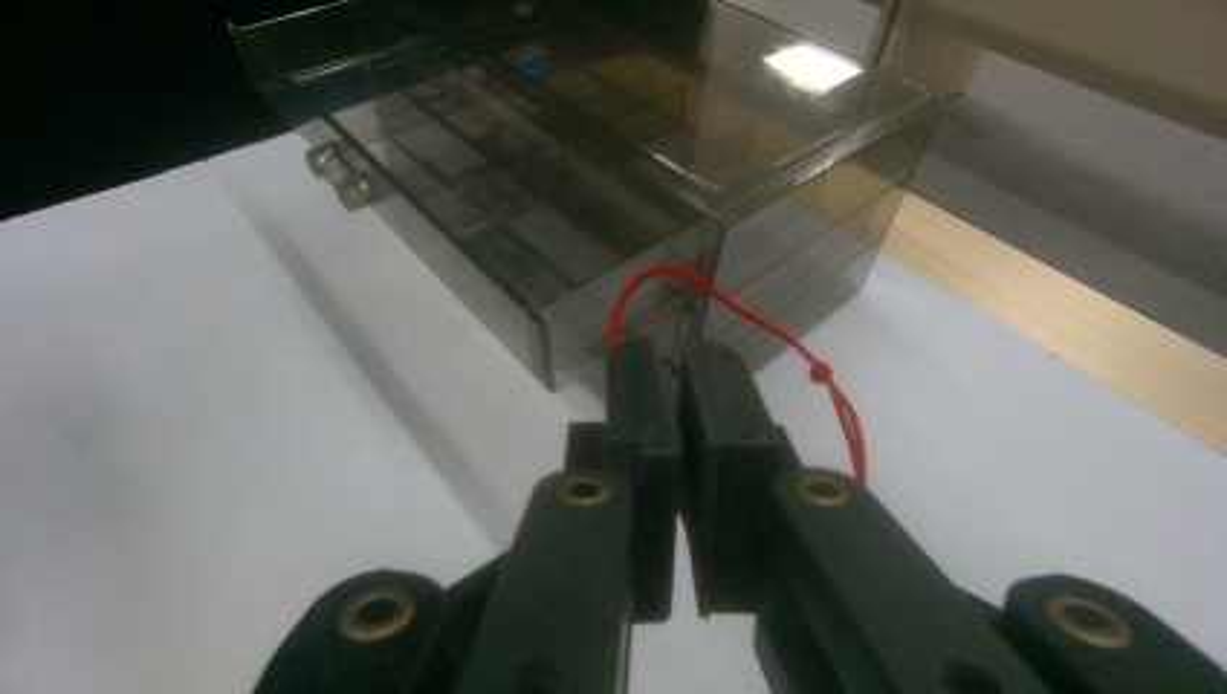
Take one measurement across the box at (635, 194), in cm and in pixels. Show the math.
Actual size: about 22.0 cm
Opposite edges: (338, 192), (899, 197)
Size in the image = sqrt((899 - 338)^2 + (197 - 192)^2) = 561 px
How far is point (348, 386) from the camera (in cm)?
26.8
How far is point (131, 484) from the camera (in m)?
0.23
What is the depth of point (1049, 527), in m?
0.24
